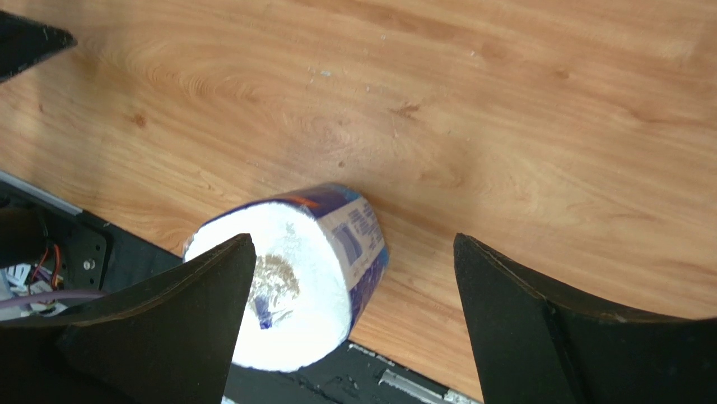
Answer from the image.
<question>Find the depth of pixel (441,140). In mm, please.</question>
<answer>~280 mm.</answer>
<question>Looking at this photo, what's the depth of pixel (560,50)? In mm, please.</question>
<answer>~250 mm.</answer>
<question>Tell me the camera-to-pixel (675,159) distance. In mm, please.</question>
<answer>~241 mm.</answer>
